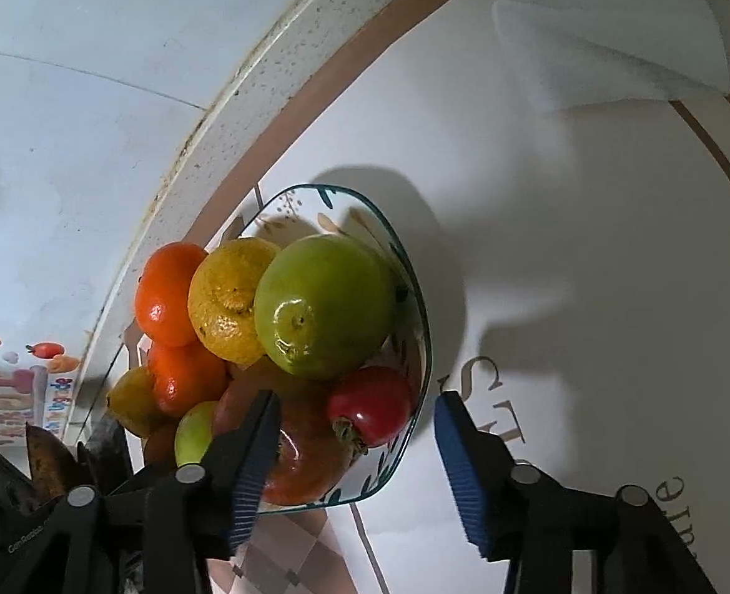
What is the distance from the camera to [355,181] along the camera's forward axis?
206mm

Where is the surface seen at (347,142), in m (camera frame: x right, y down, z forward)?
(-0.010, -0.090, 0.213)

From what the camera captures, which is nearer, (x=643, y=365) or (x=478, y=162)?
(x=643, y=365)

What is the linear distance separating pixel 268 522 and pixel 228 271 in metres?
0.185

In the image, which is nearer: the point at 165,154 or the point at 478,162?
the point at 478,162

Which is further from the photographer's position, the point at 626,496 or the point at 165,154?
the point at 165,154

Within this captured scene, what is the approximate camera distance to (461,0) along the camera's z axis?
16.7 centimetres

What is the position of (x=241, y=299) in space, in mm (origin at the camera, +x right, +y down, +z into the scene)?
(-53, 1, 161)

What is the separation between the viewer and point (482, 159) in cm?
15.8

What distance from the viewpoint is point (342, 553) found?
0.622ft

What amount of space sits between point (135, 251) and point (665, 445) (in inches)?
16.47

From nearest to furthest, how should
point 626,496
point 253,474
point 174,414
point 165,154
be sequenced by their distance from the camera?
point 626,496
point 253,474
point 174,414
point 165,154

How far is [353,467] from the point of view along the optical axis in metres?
0.165

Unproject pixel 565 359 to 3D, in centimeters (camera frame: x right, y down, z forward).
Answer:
(7.6, 2.3, 13.0)

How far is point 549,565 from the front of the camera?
0.049 meters

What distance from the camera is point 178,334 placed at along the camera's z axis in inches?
8.20

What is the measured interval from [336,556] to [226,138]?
0.296 meters

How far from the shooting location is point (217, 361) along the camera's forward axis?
0.797ft

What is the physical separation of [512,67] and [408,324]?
0.422 feet

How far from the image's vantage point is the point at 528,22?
0.126 meters

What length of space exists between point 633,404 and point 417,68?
0.191 meters

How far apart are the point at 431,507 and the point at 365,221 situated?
134mm

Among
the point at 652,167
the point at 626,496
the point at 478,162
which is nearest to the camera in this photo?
the point at 626,496
